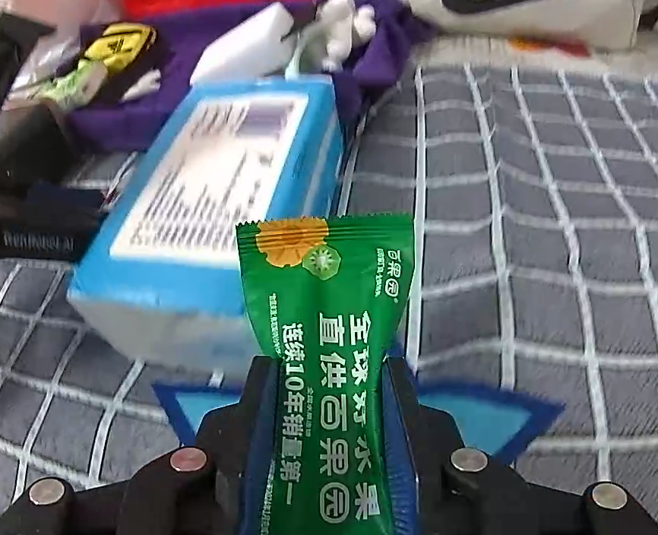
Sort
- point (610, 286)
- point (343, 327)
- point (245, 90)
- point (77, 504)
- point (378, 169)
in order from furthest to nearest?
1. point (378, 169)
2. point (245, 90)
3. point (610, 286)
4. point (343, 327)
5. point (77, 504)

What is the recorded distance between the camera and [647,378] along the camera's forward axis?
6.54 inches

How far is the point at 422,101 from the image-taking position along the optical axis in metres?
0.318

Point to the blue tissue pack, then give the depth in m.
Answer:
(221, 207), 0.186 m

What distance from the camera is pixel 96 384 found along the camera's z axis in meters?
0.201

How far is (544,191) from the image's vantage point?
24.1 cm

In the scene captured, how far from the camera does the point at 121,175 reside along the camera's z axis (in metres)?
0.310

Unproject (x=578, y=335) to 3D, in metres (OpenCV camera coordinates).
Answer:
(0.108, 0.030, 0.182)

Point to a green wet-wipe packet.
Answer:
[331,313]

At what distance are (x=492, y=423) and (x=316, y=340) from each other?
84 millimetres

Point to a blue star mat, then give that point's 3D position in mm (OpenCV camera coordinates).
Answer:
(502, 419), at (65, 58, 161)

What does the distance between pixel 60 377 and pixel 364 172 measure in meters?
0.205

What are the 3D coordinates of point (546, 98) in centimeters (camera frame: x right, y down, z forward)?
(16.5, -12.6, 31.0)

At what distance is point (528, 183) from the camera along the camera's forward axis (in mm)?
245

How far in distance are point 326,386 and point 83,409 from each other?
0.468ft

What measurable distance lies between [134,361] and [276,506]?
134mm

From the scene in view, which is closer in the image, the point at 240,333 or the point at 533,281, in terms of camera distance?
the point at 240,333

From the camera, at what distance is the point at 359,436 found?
11.1 cm

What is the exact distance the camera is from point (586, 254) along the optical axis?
0.207 meters

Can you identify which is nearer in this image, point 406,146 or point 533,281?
point 533,281
